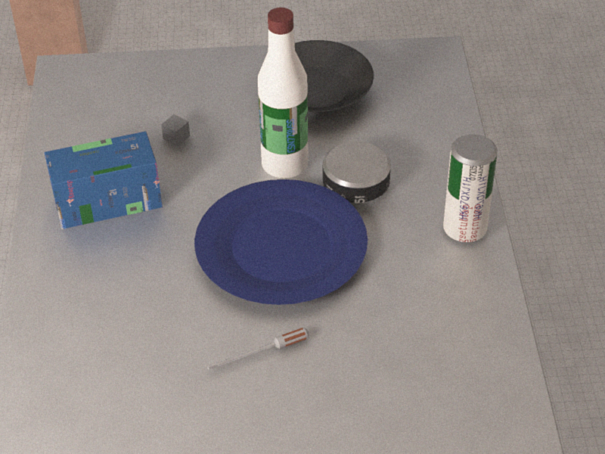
**Say the depth of the can seen at (357,171). In metres, please. Round it.**
1.5 m

**Is the distance from the camera to the plate seen at (280,241) smaller than the distance from the camera to the surface at (104,7)? Reply YES or NO.**
YES

**If you stretched a string from the surface at (104,7) straight to the plate seen at (280,241), how long would it be? In metres, please. Round it.**
1.8 m

**How far into the scene is the screwdriver seen at (277,343), counting from the camera? In metres, please. Round it.**
1.4 m

**what depth is the surface at (428,107) at
In metres, please. Round it.**
1.7 m

**Identify the one closer to the camera: the surface at (128,180) or the surface at (501,142).**
the surface at (128,180)

**Depth reading at the surface at (504,203)? In metres, please. Round it.**
2.6 m

**Find the distance between the screwdriver seen at (277,343) and the surface at (504,203). In metres, please. Round it.**
1.4 m

